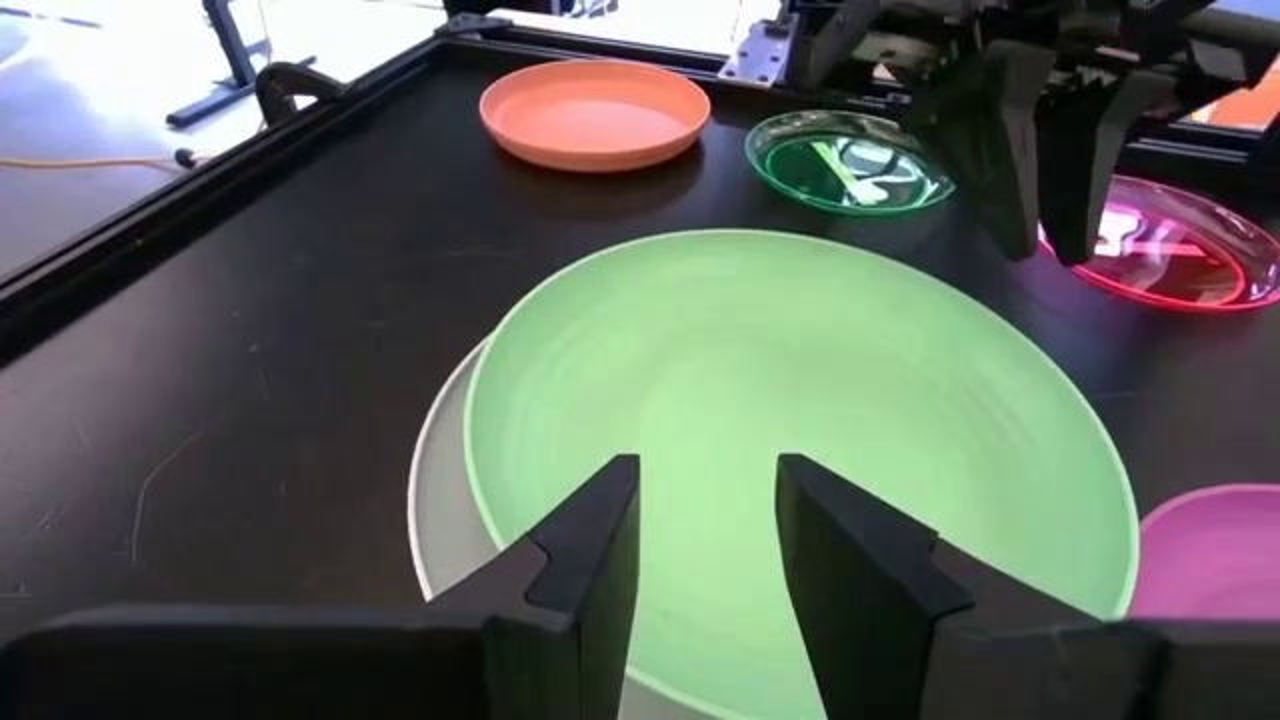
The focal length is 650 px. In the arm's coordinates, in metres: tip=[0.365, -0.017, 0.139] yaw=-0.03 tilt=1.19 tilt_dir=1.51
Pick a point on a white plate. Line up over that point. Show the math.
White plate: at (443, 499)
Spot straight below the gripper: below the image
Offset right in the image: about -0.085 m
Offset up in the image: about 0.089 m
Image right, in the arm's axes = (cos(yaw), sin(yaw)) = (cos(-0.03), sin(-0.03)) = (1.000, -0.030)
Image up, in the arm's axes = (-sin(yaw), cos(yaw)) = (0.030, 1.000)
Move = offset right * image right + offset up * image up = -0.085 * (1.000, -0.030) + 0.089 * (0.030, 1.000) = (-0.082, 0.092) m
Goal = tip + move = (0.365, -0.017) + (-0.082, 0.092) = (0.283, 0.075) m
Distance to move = sqrt((-0.082)^2 + 0.092^2) = 0.123 m
Already lined up (within 0.02 m)? 0.123 >= 0.02, so no
